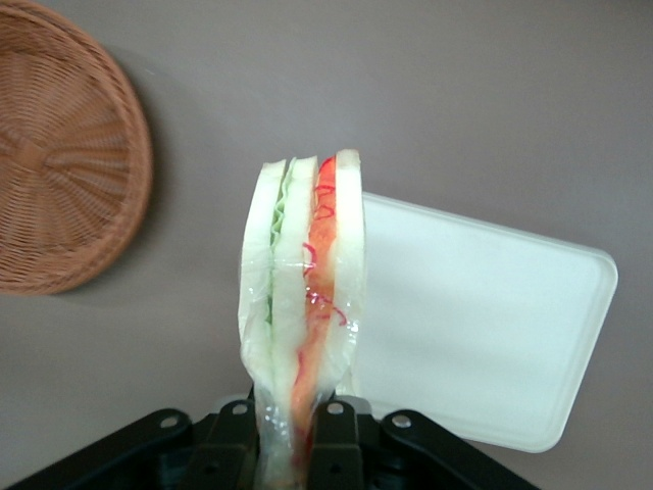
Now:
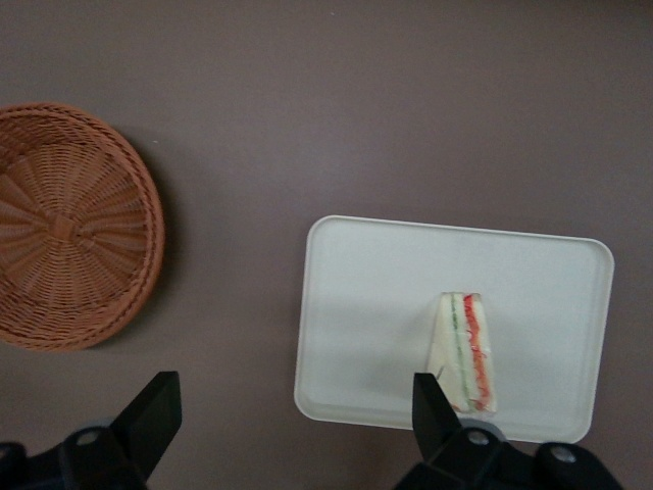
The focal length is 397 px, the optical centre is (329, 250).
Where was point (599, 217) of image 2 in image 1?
[612, 231]
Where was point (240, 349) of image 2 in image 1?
[218, 316]
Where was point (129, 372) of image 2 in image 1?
[92, 325]
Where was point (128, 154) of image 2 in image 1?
[117, 82]
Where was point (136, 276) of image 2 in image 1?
[111, 222]
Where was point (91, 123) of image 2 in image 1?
[75, 35]
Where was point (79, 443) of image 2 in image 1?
on the gripper
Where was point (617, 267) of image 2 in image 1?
[620, 284]
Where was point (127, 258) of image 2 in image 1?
[103, 201]
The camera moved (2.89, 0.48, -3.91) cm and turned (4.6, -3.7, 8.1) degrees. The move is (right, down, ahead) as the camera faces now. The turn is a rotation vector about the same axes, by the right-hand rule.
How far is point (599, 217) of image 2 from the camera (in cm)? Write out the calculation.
Same point in image 1: (612, 231)
Lens distortion: small
With the camera's turn undone = (612, 231) rotated by (-4.6, 3.7, -8.1) degrees = (647, 219)
Parallax in x = 647 - 599 = 48 px
Pixels from centre = 647 - 329 = 318 px
Depth = (focal length * move right - pixels from centre * move ahead) / parallax = (397 * 2.89 - 318 * (-3.91)) / 48 = (1147.33 - (-1243.38)) / 48 = 2390.71 / 48 = 49.8 cm
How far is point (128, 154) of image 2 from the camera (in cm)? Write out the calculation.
Same point in image 1: (117, 82)
Lens distortion: small
With the camera's turn undone = (117, 82) rotated by (-4.6, 3.7, -8.1) degrees = (136, 151)
Parallax in x = 136 - 128 = 8 px, too small to triangulate
Estimated depth ≈ 44.9 cm
